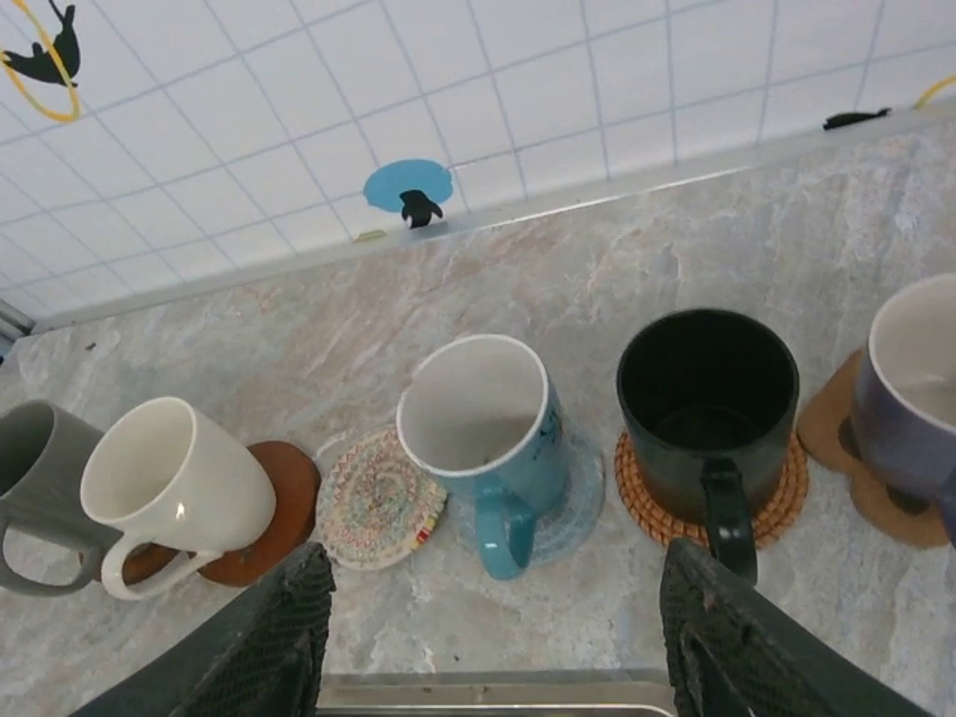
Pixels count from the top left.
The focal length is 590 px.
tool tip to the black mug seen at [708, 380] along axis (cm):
21.6
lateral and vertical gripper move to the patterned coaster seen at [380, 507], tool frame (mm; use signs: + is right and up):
[-76, -193]
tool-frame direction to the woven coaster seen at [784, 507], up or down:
down
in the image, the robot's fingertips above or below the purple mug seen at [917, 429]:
below
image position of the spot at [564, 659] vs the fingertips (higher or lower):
lower
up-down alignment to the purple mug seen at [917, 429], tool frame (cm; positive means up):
-6.2
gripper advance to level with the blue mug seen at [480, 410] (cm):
22.9
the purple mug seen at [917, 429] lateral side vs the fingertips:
right
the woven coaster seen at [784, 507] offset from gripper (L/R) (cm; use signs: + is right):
16.1
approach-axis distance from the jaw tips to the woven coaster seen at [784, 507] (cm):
18.2
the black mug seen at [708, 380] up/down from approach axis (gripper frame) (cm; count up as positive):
-7.9
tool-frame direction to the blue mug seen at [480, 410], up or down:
down
